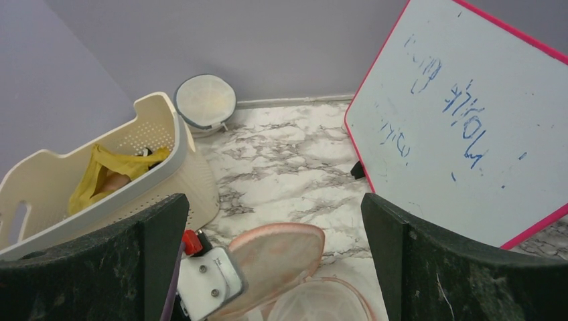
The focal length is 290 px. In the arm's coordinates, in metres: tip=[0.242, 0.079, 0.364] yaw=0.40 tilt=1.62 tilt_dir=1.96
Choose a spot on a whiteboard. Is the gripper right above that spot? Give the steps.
Whiteboard: pixel (456, 115)
Spot straight below the gripper: below the image
Offset right in the image ≈ 0.188 m
Offset up in the image ≈ 0.205 m
Image right, in the arm's axes = (cos(yaw), sin(yaw)) = (cos(0.40), sin(0.40)) = (0.921, 0.389)
Image up, in the arm's axes = (-sin(yaw), cos(yaw)) = (-0.389, 0.921)
Move = offset right × image right + offset up × image up = 0.188 × (0.921, 0.389) + 0.205 × (-0.389, 0.921) = (0.093, 0.262) m
New position = tip + move = (0.242, 0.079) + (0.093, 0.262) = (0.335, 0.341) m
Length of the move = √(0.093² + 0.262²) = 0.278 m
Lined up (within 0.02 m)? 0.278 ≥ 0.02, so no
